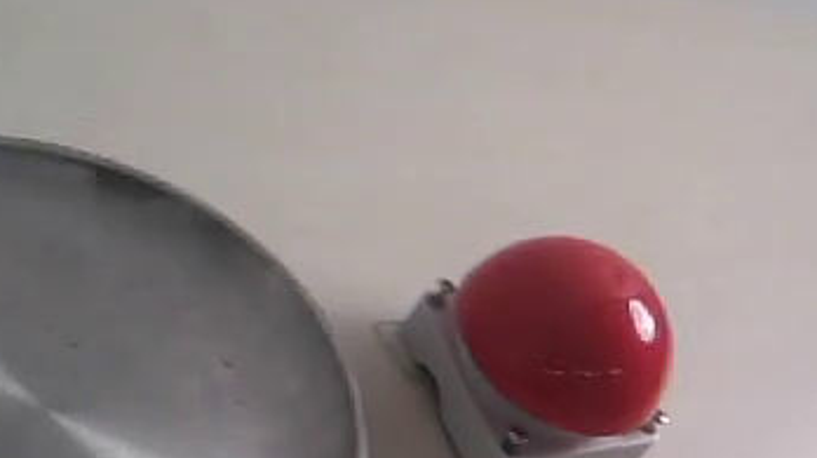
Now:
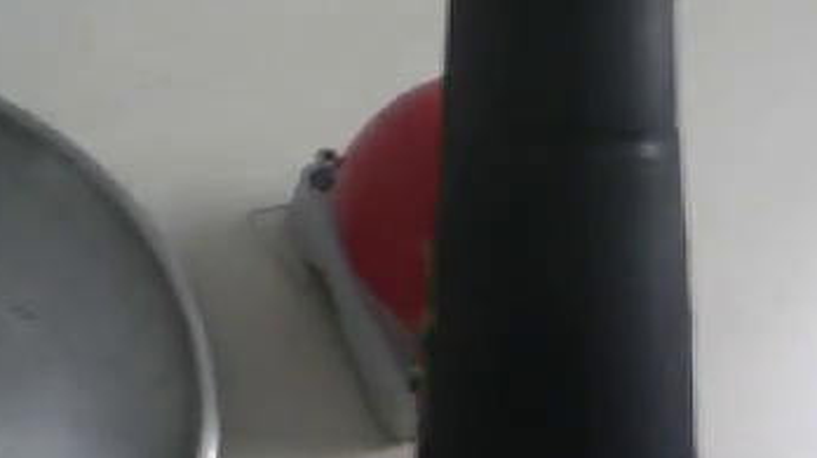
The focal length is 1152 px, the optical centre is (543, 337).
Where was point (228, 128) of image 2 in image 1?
[359, 264]
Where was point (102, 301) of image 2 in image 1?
[282, 362]
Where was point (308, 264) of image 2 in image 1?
[418, 363]
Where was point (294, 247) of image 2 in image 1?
[406, 352]
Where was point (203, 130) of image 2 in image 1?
[341, 262]
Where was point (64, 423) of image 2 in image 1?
[254, 442]
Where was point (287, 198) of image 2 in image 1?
[402, 316]
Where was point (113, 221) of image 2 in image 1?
[294, 308]
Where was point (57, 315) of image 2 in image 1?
[249, 368]
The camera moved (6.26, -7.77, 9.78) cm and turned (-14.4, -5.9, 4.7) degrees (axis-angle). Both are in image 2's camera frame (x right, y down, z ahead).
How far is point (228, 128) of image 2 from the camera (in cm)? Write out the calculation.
Match in image 1: (359, 264)
Lens distortion: small
Without the rotation = (359, 264) rotated by (14.4, 5.9, -4.7) degrees = (456, -24)
Disparity in x = 456 - 228 = 228 px
Pixels from centre = 456 - 543 = -87 px
Depth = (focal length * move right - pixels from centre * move ahead) / disparity = (1152 * 6.26 - (-87) * 9.78) / 228 = (7211.52 - (-850.86)) / 228 = 8062.38 / 228 = 35.4 cm
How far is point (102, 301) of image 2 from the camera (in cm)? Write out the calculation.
Match in image 1: (282, 362)
Lens distortion: small
Without the rotation = (282, 362) rotated by (14.4, 5.9, -4.7) degrees = (391, 87)
Disparity in x = 391 - 102 = 289 px
Pixels from centre = 391 - 543 = -152 px
Depth = (focal length * move right - pixels from centre * move ahead) / disparity = (1152 * 6.26 - (-152) * 9.78) / 289 = (7211.52 - (-1486.56)) / 289 = 8698.08 / 289 = 30.1 cm
